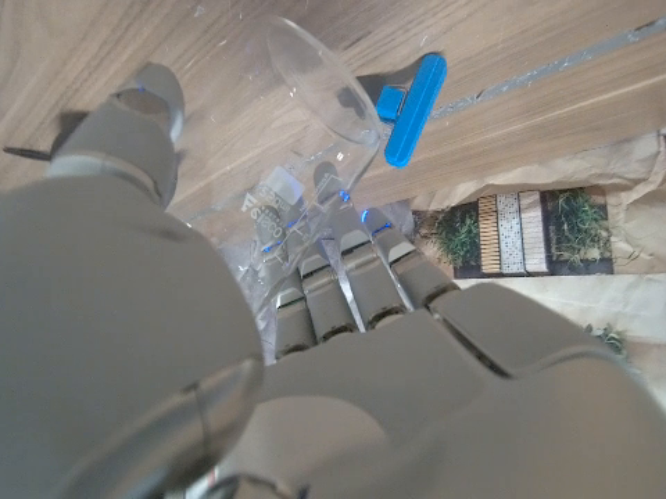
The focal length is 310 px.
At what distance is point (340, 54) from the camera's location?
0.221 m

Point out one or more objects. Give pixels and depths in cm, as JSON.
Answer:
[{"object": "blue clip", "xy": [401, 107], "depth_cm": 23.5}]

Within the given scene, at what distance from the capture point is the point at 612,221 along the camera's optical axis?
0.438m

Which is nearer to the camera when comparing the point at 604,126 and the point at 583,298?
the point at 604,126

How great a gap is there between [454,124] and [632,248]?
0.316m

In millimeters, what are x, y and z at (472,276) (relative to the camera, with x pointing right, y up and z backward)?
(228, -41, -509)

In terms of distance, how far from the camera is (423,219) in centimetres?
57.2

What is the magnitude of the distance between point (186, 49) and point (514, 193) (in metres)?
0.489

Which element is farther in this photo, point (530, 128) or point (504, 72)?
point (530, 128)

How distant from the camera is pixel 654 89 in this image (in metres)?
0.321

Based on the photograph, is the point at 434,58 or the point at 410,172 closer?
the point at 434,58

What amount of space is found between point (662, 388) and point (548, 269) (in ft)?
0.600

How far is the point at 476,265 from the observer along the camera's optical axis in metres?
0.508

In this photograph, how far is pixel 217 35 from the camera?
0.193 m

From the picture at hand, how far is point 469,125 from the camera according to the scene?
0.344 m

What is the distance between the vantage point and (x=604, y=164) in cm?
45.5

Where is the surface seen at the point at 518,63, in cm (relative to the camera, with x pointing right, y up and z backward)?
(14.9, 13.8, -25.4)

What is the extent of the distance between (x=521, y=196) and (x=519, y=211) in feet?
0.078
